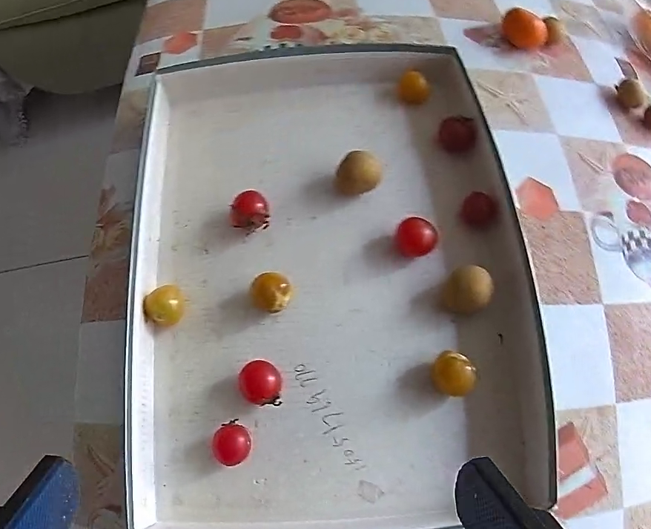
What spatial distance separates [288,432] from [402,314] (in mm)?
88

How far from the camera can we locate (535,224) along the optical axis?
10.78 inches

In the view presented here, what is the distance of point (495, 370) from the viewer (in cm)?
23.5

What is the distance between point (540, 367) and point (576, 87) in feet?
0.824

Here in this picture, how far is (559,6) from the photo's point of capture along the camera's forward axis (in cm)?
36.8

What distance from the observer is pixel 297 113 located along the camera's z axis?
304 mm

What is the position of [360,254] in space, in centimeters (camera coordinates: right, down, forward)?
(2.0, -0.6, 26.1)

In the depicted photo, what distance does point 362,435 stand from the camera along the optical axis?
222 mm

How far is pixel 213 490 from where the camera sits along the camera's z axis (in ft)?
0.695

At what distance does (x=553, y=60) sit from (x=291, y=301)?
308mm

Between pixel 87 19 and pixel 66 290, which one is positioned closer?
pixel 87 19

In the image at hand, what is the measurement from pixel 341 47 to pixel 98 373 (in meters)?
0.263

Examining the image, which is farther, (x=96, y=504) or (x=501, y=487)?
(x=96, y=504)

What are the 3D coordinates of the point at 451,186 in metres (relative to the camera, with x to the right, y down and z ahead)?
(0.079, -0.050, 0.279)

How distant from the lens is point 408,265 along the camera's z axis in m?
0.258

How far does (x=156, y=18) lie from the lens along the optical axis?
1.190 ft

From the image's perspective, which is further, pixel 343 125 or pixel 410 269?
pixel 343 125

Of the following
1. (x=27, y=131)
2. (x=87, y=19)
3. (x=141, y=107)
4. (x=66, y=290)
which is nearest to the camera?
(x=141, y=107)

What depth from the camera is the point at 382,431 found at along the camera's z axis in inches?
8.78

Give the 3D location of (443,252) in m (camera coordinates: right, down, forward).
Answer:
(0.068, -0.008, 0.261)

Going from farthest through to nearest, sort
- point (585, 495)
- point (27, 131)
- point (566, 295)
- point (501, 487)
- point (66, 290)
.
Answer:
point (27, 131), point (66, 290), point (566, 295), point (585, 495), point (501, 487)

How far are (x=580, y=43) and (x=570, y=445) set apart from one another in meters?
0.348

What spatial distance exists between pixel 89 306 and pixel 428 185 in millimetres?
225
